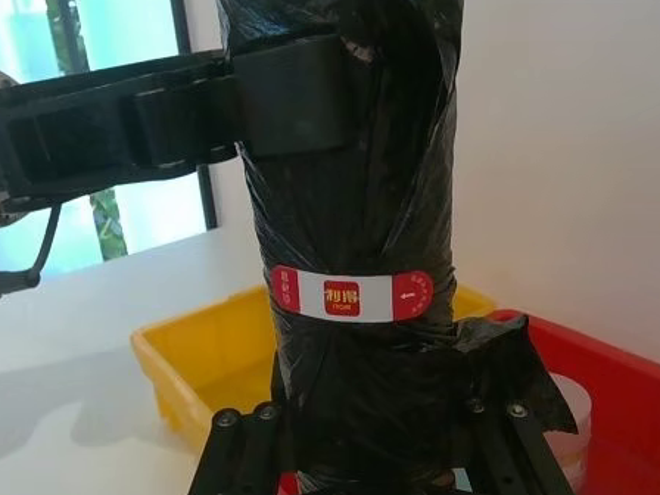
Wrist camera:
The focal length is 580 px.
Q1. Quick one: depth of the garbage bag at (341, 176) (millimetres)?
A1. Its depth is about 116 mm.

Q2. Could you estimate how far the surface at (426, 289) is from the camera (millimetres)?
A2. Roughly 130 mm from the viewpoint.

Q3. distance from camera to the surface at (535, 293) (millimetres)?
A3. 516 mm from the camera.

